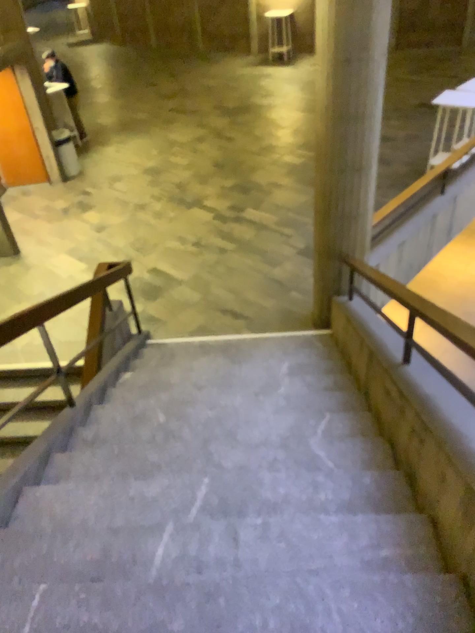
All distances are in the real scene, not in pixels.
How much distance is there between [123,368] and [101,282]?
97 cm

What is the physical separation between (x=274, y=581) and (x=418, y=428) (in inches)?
34.3

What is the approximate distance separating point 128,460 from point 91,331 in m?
1.14

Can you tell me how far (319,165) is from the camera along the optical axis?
4.43 meters

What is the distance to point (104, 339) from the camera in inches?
189

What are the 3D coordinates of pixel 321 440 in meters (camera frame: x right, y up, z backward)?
(0.49, -0.75, -2.98)

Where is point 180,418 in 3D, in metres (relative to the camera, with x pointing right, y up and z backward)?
(-0.37, -0.72, -3.45)

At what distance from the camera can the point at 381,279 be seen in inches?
124

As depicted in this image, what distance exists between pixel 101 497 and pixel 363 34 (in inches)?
136

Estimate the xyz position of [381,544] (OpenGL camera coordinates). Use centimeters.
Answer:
(57, -92, -206)

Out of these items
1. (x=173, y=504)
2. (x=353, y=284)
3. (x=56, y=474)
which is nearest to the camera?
(x=173, y=504)

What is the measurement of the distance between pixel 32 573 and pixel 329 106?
3.65m

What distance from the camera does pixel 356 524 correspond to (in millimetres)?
2195

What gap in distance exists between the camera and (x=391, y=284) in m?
3.03

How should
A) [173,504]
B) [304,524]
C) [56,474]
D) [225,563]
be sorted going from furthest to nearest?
1. [56,474]
2. [173,504]
3. [304,524]
4. [225,563]

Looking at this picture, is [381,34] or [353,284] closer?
[381,34]

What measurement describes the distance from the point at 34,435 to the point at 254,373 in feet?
5.90

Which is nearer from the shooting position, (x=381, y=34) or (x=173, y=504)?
(x=173, y=504)

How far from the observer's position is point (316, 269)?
4891 mm

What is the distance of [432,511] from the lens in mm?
2098

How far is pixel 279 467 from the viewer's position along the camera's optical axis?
2736 millimetres

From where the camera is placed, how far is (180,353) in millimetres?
4902
